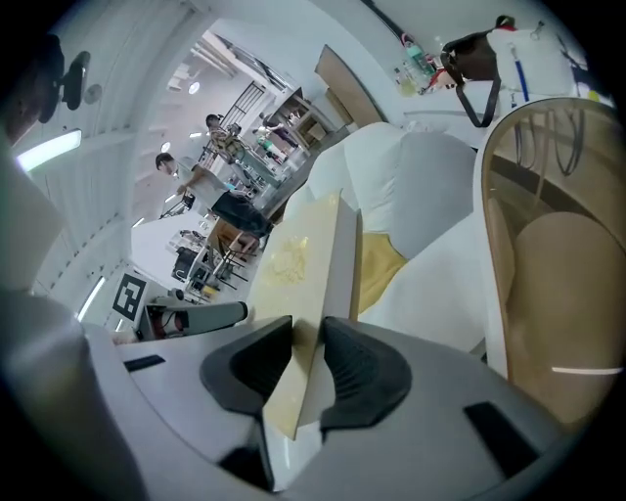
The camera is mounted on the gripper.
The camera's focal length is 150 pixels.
please estimate depth for the sofa seen at [412, 205]
Round it.
32 cm
please estimate depth for the point at [210, 277]
Round it.
287 cm
please estimate depth for the point at [417, 132]
Round it.
28 cm
please estimate depth for the point at [379, 267]
Round it.
41 cm
please estimate depth for the point at [391, 115]
Round it.
83 cm
please estimate depth for the point at [405, 298]
Round it.
28 cm
